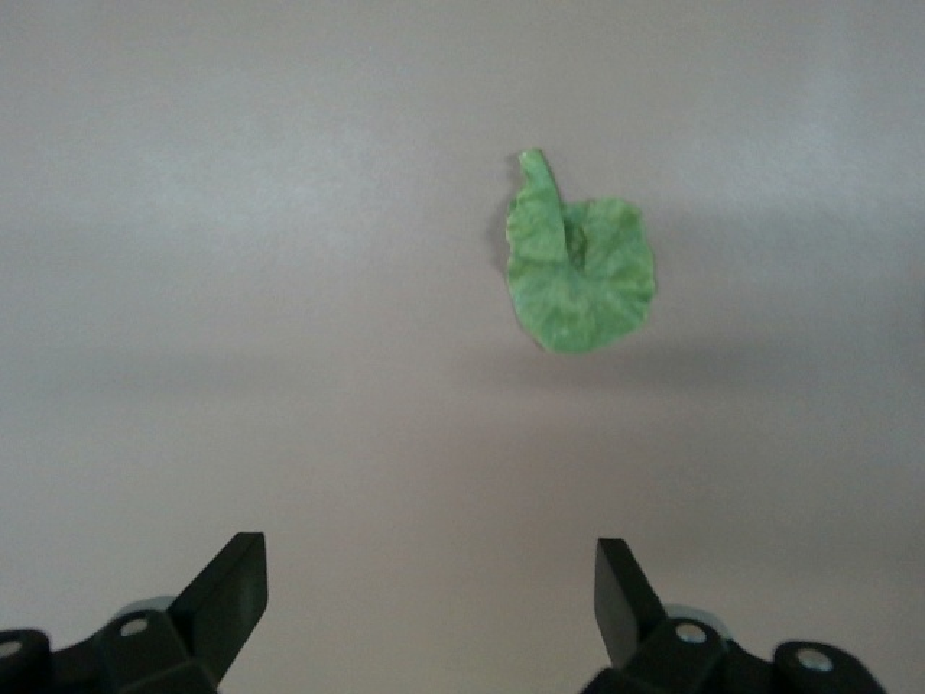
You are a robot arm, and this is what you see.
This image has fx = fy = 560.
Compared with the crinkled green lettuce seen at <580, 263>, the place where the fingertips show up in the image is lower.
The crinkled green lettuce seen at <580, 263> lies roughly 28.9 cm from the fingertips.
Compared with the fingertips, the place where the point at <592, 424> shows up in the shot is higher.
